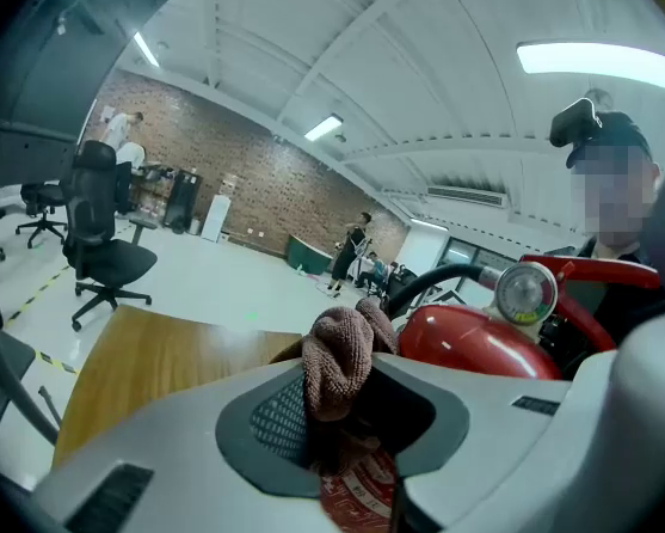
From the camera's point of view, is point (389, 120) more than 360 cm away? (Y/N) N
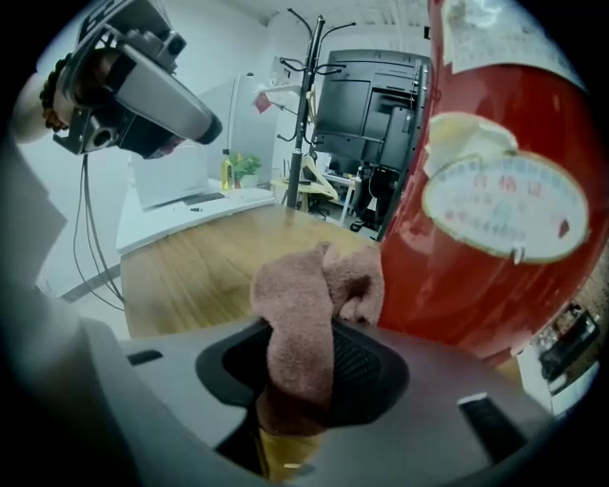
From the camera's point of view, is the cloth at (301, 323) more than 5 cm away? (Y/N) Y
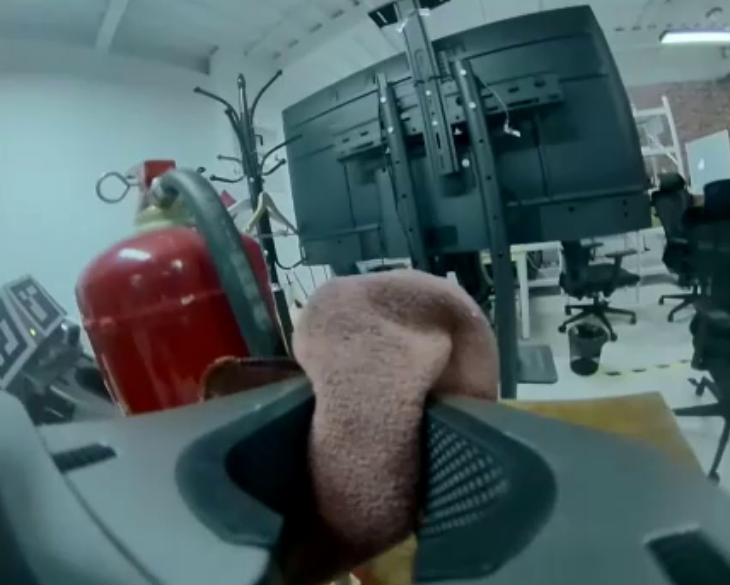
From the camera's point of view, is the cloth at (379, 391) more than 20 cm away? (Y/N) N
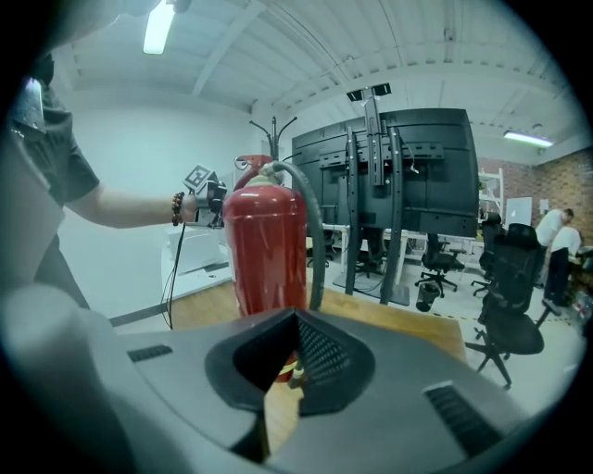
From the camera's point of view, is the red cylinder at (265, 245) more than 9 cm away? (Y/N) Y
